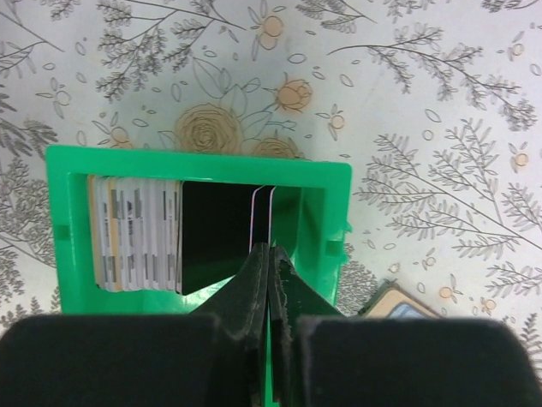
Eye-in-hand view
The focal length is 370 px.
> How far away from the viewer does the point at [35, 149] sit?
21.6 cm.
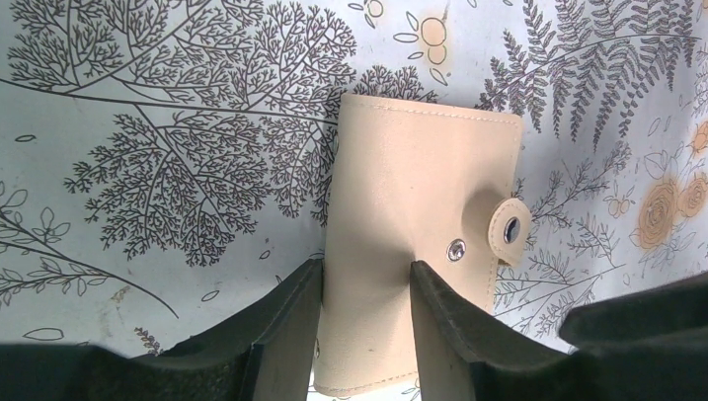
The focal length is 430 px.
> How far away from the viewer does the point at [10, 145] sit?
10.7 cm.
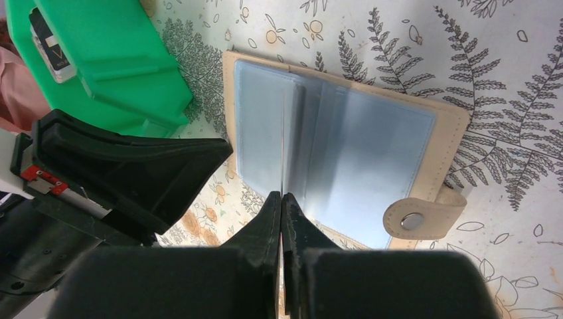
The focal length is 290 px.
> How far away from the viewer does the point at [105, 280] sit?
3.1 cm.
